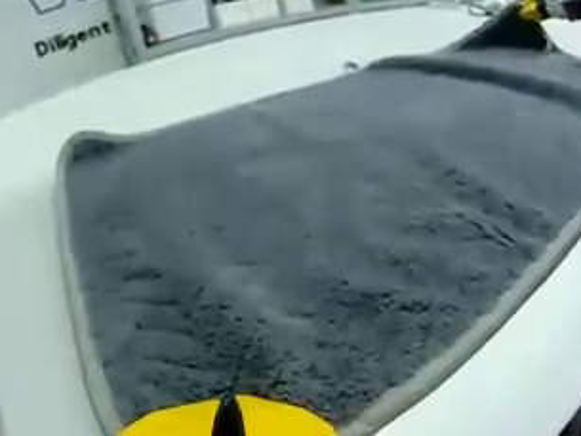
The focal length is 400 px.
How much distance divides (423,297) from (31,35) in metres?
2.781

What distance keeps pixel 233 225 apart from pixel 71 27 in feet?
8.820

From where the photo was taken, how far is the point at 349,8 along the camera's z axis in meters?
2.508

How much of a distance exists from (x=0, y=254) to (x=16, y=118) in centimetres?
73.3

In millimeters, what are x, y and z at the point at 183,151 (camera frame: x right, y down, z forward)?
(-83, -53, 307)

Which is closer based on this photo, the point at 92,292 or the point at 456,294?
the point at 456,294

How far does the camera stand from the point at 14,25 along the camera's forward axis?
1.915 metres

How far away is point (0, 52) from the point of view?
75.85 inches

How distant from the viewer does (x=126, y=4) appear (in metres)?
1.817

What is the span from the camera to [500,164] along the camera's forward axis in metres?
0.225

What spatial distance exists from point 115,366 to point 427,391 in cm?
11.0

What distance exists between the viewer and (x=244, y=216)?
0.703ft

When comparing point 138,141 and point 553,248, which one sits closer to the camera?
point 553,248

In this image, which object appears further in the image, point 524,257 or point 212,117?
point 212,117

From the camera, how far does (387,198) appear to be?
210mm

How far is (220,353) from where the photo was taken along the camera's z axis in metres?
0.137

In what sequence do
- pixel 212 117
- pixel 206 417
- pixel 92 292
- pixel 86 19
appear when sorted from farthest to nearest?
pixel 86 19, pixel 212 117, pixel 92 292, pixel 206 417

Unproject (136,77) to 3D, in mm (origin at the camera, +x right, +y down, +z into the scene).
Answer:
(-331, -315, 810)

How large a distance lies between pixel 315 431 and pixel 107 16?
9.343ft

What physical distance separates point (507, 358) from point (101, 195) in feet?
0.837

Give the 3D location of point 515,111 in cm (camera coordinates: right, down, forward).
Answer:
(19.5, -8.9, 29.9)

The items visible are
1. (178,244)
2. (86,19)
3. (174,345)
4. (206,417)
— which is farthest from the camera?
(86,19)

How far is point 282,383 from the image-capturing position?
0.404ft
